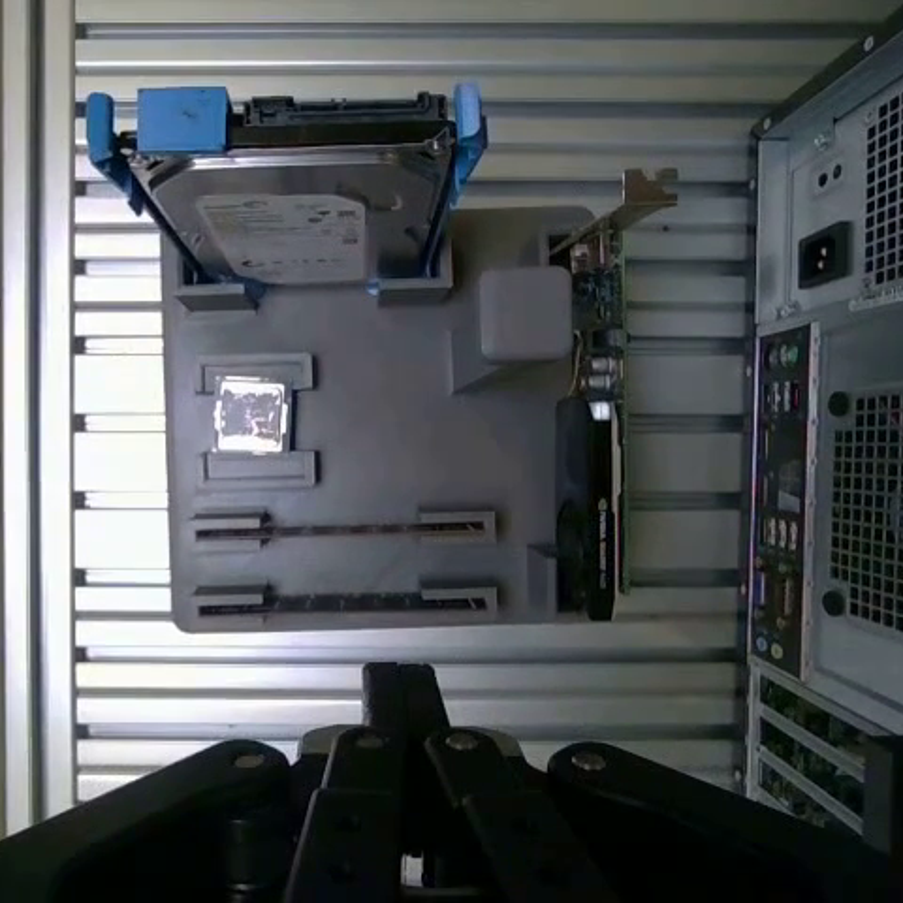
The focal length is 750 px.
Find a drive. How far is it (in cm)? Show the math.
Position in the image: (290, 215)
Opposite edges: (119, 187), (462, 185)
Size in the image = √((462 - 119)² + (187 - 185)²) = 343 px
True size ≈ 11.1 cm
Distance = focal length × true size / size in the image = 750 × 11.1 / 343 = 24.3 cm
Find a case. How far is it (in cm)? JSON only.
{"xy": [856, 377], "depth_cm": 28.9}
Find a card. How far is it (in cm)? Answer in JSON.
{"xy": [591, 510], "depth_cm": 29.7}
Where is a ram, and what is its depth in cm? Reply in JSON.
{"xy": [345, 599], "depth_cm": 36.8}
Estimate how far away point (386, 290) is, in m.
0.334
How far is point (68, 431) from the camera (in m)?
0.376
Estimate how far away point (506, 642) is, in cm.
37.6
